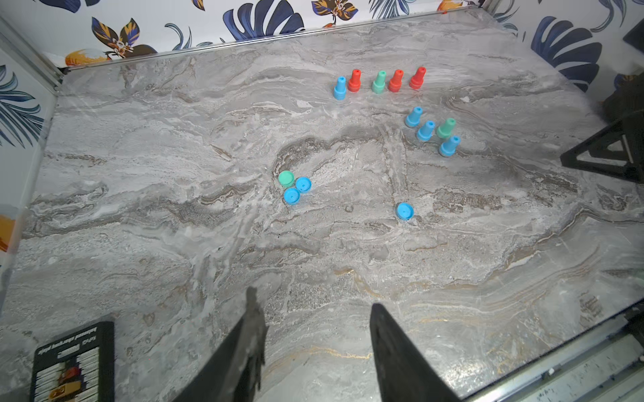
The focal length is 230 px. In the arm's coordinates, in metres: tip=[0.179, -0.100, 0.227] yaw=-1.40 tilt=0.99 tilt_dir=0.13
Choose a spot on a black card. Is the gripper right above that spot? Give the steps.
Black card: at (72, 361)
Where the gripper would land: (307, 324)
Error right in the picture ≈ -0.255 m
Error up in the picture ≈ -0.032 m
Picture right, in the arm's axes = (cos(yaw), sin(yaw)) = (cos(-1.40), sin(-1.40)) = (0.170, -0.985)
Picture up, in the arm's axes = (-sin(yaw), cos(yaw)) = (0.985, 0.170)
Move = error right × picture right + error up × picture up = -0.255 × (0.170, -0.985) + (-0.032) × (0.985, 0.170) = (-0.075, 0.246) m
Target = tip + move = (0.179, -0.100) + (-0.075, 0.246) = (0.104, 0.146) m
Distance to move = √((-0.075)² + 0.246²) = 0.257 m
Lined up (within 0.02 m)? 0.257 ≥ 0.02, so no
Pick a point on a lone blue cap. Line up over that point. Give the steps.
Lone blue cap: at (405, 210)
Where the gripper would land: (307, 324)
Error right in the picture ≈ 0.155 m
Error up in the picture ≈ 0.149 m
Picture right, in the arm's axes = (cos(yaw), sin(yaw)) = (cos(-1.40), sin(-1.40)) = (0.170, -0.985)
Picture up, in the arm's axes = (-sin(yaw), cos(yaw)) = (0.985, 0.170)
Move = error right × picture right + error up × picture up = 0.155 × (0.170, -0.985) + 0.149 × (0.985, 0.170) = (0.173, -0.127) m
Target = tip + move = (0.179, -0.100) + (0.173, -0.127) = (0.352, -0.227) m
Distance to move = √(0.173² + (-0.127)²) = 0.215 m
Already lined up (within 0.02 m)? 0.215 ≥ 0.02, so no
